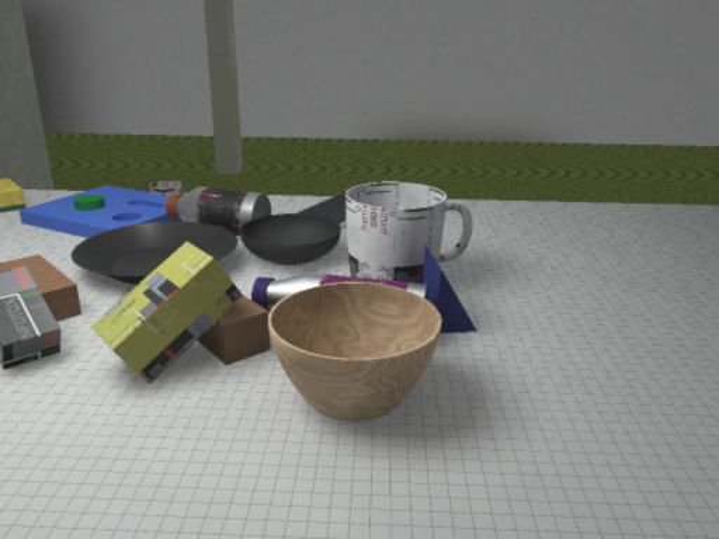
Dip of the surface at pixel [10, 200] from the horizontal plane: 89°
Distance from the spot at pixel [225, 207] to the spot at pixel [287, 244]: 86 millimetres
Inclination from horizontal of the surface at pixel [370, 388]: 71°
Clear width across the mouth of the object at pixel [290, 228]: 108 millimetres
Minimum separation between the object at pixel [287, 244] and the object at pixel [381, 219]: 29 millimetres
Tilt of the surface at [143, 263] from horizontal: 0°
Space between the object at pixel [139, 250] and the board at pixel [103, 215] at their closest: 8 millimetres
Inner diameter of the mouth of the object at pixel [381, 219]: 94 millimetres
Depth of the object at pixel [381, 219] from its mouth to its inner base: 86 millimetres
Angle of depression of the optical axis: 22°
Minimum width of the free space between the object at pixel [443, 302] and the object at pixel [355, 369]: 57 millimetres
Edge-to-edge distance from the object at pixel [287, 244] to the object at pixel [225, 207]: 7 millimetres
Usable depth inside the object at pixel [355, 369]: 57 millimetres
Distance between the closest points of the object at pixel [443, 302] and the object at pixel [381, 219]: 9 millimetres
